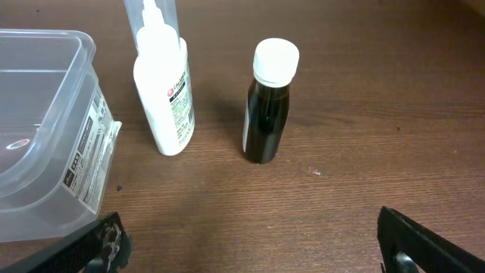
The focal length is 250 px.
Which side of the photo is the white plastic squeeze bottle near (161, 70) not on, right or left?
a) left
b) right

b

Which piece, left or right, would the white plastic squeeze bottle near (161, 70) land in if the picture were sliced top to bottom at a point between the white plastic squeeze bottle near (161, 70) and the dark bottle near (276, 56)?
a) right
b) left

b

